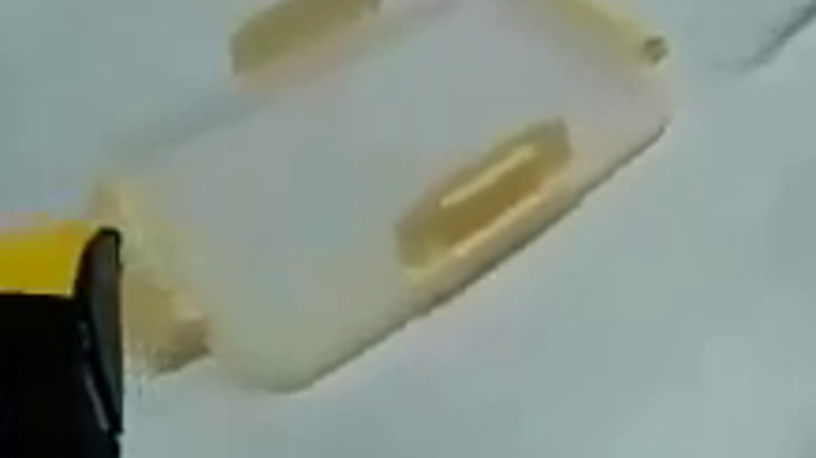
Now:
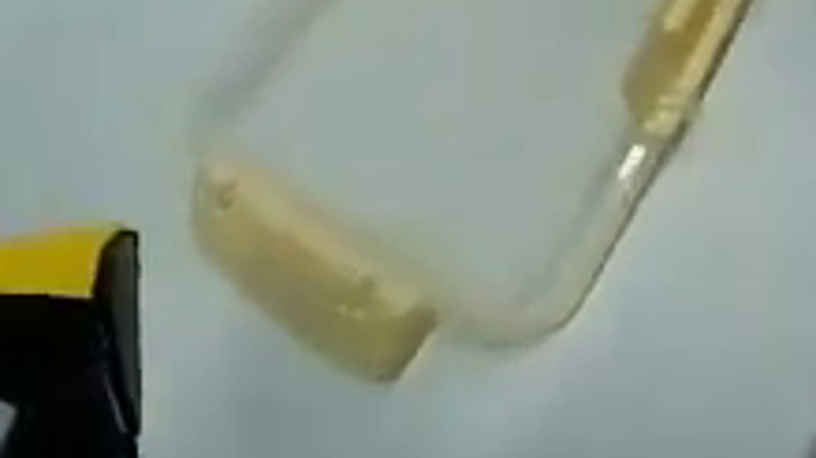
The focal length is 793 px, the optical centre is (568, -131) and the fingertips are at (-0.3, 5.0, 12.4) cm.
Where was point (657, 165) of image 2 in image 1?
[422, 306]
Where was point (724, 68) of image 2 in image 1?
[512, 256]
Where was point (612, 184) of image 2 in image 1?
[382, 307]
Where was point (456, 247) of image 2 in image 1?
[250, 305]
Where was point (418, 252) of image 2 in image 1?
[216, 295]
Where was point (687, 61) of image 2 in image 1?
[468, 237]
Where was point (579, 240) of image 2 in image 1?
[330, 334]
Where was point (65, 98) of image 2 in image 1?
[30, 110]
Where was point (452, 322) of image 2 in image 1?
[221, 353]
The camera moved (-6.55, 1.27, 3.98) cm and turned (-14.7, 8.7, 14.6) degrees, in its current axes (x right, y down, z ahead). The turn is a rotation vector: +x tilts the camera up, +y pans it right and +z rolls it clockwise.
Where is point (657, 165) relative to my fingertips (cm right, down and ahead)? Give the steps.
Match in image 1: (422, 306)
Lens distortion: significant, but it mostly cancels in the depth
Corrected for the turn = (422, 306) rotated by (14.7, -8.7, -14.6) degrees = (400, 113)
Parallax in x = 400 − 657 = -257 px
Pixels from centre = 400 − 568 = -168 px
Depth = (focal length × move right − pixels from centre × move ahead) / parallax = (793 × (-6.55) − (-168) × 3.98) / (-257) = (-5194.15 − (-668.64)) / (-257) = -4525.51 / (-257) = 17.6 cm
Right of the camera ≈ 2.1 cm
Down from the camera ≈ 6.9 cm
From the fingertips = (right, down, depth) − fingertips = (2.1, 6.9, 17.6) − (-0.3, 5.0, 12.4) = (2.4, 1.9, 5.2) cm
Is that point where the fingertips would close? no
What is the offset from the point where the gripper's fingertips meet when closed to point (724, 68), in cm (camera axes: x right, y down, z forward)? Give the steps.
Match in image 1: (512, 256)
Lens distortion: significant, but it mostly cancels in the depth
Corrected for the turn = (512, 256) rotated by (14.7, -8.7, -14.6) degrees = (468, 49)
Parallax in x = 468 − 724 = -256 px
Pixels from centre = 468 − 568 = -100 px
Depth = (focal length × move right − pixels from centre × move ahead) / parallax = (793 × (-6.55) − (-100) × 3.98) / (-256) = (-5194.15 − (-398)) / (-256) = -4796.15 / (-256) = 18.7 cm
Right of the camera ≈ 3.8 cm
Down from the camera ≈ 4.9 cm
From the fingertips = (right, down, depth) − fingertips = (3.8, 4.9, 18.7) − (-0.3, 5.0, 12.4) = (4.1, -0.1, 6.3) cm
Is that point where the fingertips would close? no
